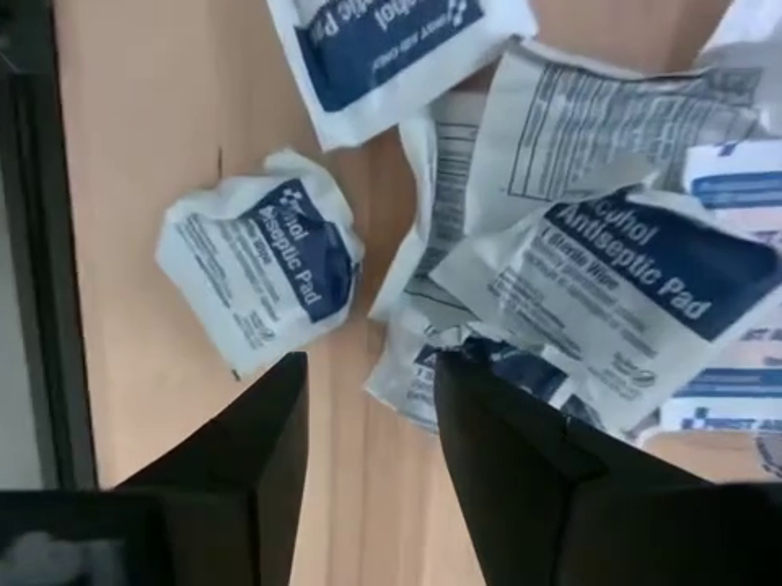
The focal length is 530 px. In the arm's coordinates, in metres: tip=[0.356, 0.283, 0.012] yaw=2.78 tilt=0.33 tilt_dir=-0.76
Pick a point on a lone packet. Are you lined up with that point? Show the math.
Lone packet: pixel (258, 277)
Where the gripper would land: (391, 371)
Error right in the picture ≈ -0.033 m
Error up in the picture ≈ 0.017 m
Picture right, in the arm's axes = (cos(yaw), sin(yaw)) = (cos(2.78), sin(2.78)) = (-0.935, 0.354)
Picture up, in the arm's axes = (-sin(yaw), cos(yaw)) = (-0.354, -0.935)
Move = error right × picture right + error up × picture up = -0.033 × (-0.935, 0.354) + 0.017 × (-0.354, -0.935) = (0.025, -0.028) m
New position = tip + move = (0.356, 0.283) + (0.025, -0.028) = (0.381, 0.255) m
Length of the move = √(0.025² + (-0.028)²) = 0.038 m
Lined up (within 0.02 m)? 0.038 ≥ 0.02, so no
